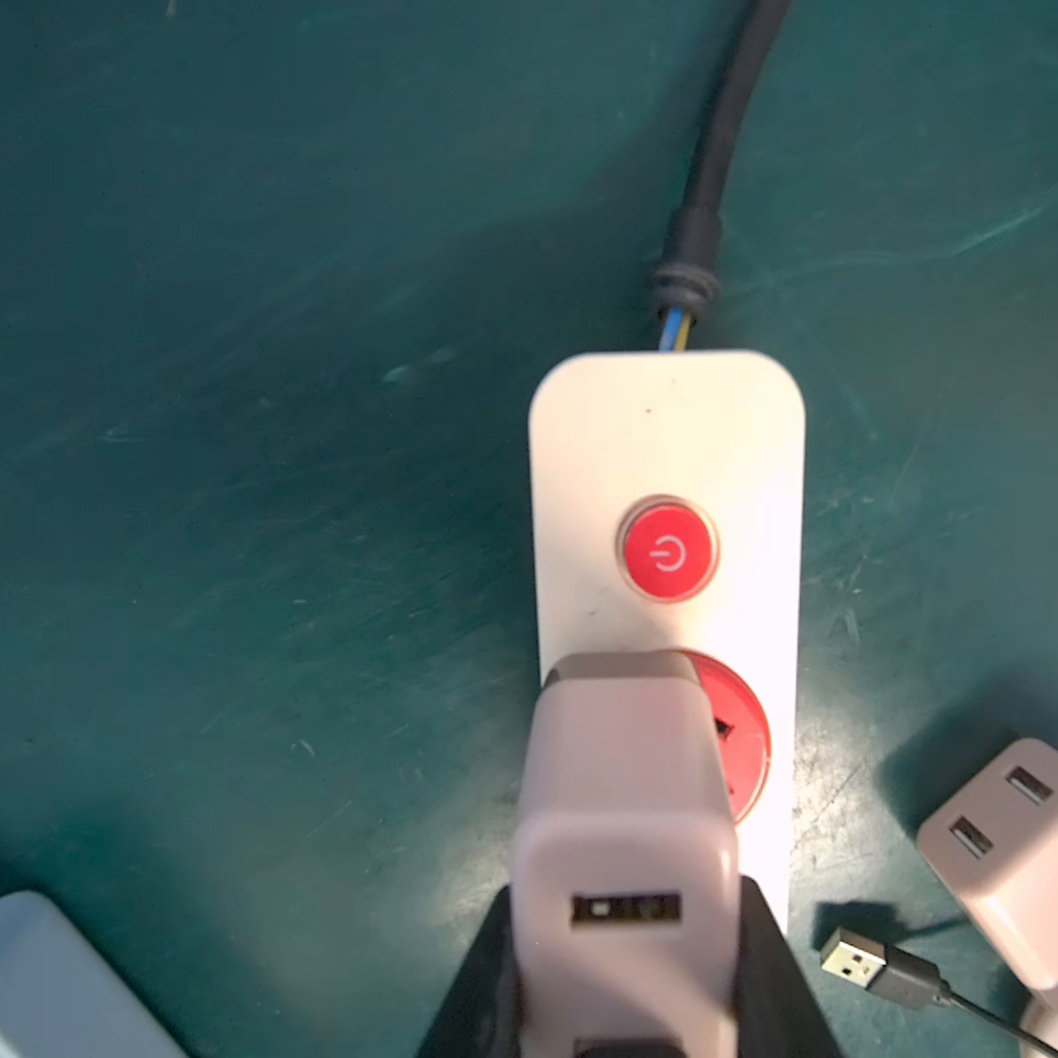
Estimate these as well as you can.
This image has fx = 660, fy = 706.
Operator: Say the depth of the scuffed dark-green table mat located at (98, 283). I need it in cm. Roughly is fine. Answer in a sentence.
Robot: The scuffed dark-green table mat located at (98, 283) appears at a camera distance of 12 centimeters.
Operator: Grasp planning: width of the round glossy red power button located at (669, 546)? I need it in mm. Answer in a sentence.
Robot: The real-world width of the round glossy red power button located at (669, 546) is close to 14 millimeters.
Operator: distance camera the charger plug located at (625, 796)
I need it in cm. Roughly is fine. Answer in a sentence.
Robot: The charger plug located at (625, 796) appears at a camera distance of 7 centimeters.
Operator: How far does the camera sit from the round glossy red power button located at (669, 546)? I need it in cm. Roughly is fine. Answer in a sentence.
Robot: The distance from the camera to the round glossy red power button located at (669, 546) is 11 centimeters.
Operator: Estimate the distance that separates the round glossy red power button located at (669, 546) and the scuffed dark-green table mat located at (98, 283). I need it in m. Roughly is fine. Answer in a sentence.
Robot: The Euclidean distance from the round glossy red power button located at (669, 546) to the scuffed dark-green table mat located at (98, 283) measures 0.11 meters.
